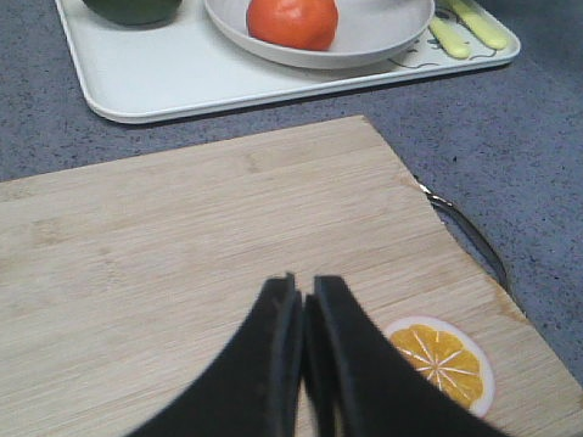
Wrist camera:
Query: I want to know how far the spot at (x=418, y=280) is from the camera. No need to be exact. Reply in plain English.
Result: Estimated at 327 mm.
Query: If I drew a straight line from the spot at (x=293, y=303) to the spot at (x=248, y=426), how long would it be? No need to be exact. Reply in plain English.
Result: Looks like 42 mm.
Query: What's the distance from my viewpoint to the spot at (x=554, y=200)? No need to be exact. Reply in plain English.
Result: Roughly 405 mm from the viewpoint.
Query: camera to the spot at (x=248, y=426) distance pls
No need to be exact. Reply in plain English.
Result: It's roughly 70 mm from the lens.
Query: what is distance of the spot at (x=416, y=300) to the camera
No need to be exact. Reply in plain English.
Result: Its depth is about 318 mm.
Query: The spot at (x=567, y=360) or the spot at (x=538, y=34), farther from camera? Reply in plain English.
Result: It's the spot at (x=538, y=34).
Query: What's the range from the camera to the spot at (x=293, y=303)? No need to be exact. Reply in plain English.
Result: 111 mm, roughly.
